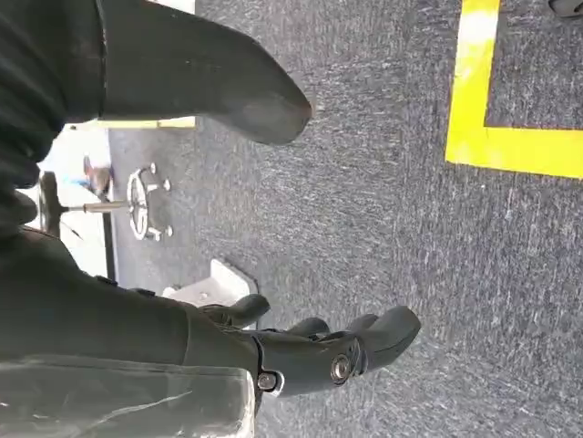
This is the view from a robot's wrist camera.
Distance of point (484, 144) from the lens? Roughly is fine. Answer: 51 centimeters
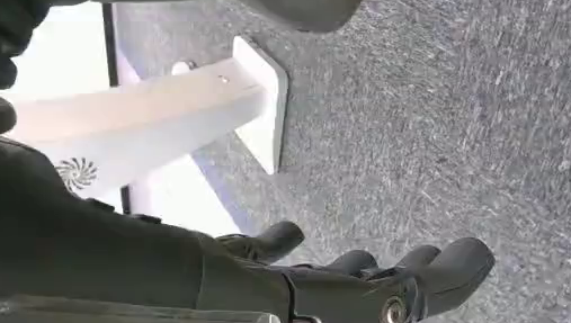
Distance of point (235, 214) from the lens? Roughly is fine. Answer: 148 centimeters
